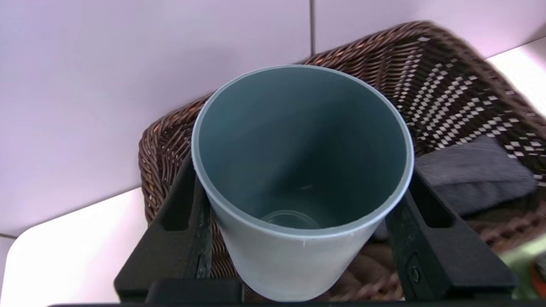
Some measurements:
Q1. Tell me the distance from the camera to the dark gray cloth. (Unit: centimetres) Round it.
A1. 19 centimetres

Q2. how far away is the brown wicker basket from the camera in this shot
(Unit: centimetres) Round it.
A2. 26 centimetres

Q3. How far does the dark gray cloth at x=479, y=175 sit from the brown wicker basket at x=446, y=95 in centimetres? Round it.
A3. 10 centimetres

